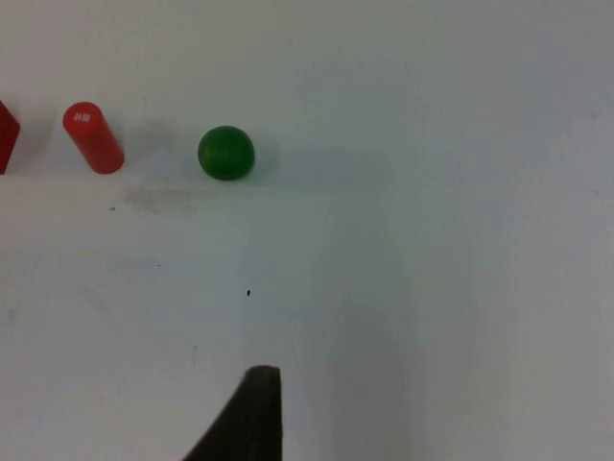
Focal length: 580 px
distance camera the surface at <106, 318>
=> 42.9 cm
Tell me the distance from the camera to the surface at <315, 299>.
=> 43.6 cm
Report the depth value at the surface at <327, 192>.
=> 47.2 cm
